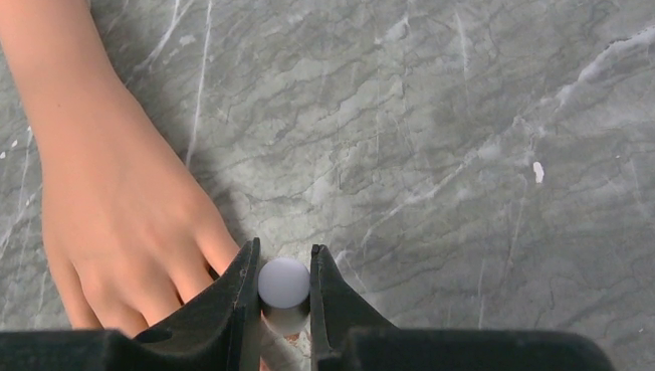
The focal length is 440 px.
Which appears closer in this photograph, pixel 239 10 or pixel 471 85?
pixel 471 85

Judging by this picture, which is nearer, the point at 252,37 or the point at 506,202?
the point at 506,202

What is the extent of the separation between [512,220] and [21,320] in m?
0.251

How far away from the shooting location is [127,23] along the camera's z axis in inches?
9.15

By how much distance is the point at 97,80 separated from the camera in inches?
7.62

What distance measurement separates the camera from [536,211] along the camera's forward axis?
0.172 meters

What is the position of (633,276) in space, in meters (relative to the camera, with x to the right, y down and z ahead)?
(0.110, 0.033, 0.161)

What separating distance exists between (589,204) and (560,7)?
79mm

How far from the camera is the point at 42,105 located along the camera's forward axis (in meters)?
0.188

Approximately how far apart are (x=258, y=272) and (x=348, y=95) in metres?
0.104

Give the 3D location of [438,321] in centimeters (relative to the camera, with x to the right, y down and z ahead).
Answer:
(4.4, 5.4, 17.5)

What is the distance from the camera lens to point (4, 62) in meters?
0.252

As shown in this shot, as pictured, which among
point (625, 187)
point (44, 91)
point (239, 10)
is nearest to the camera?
point (625, 187)

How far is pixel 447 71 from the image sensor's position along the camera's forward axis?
187 mm

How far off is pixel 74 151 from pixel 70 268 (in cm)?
5.5

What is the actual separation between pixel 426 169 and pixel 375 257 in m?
0.043

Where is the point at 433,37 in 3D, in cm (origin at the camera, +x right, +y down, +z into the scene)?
(4.5, -6.3, 19.0)

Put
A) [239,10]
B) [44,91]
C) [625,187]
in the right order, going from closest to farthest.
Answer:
[625,187] < [44,91] < [239,10]

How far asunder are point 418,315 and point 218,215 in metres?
0.095

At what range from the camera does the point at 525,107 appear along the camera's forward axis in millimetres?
178

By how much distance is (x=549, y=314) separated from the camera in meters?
0.166

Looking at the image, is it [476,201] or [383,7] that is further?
[383,7]

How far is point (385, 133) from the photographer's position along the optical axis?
0.190 meters
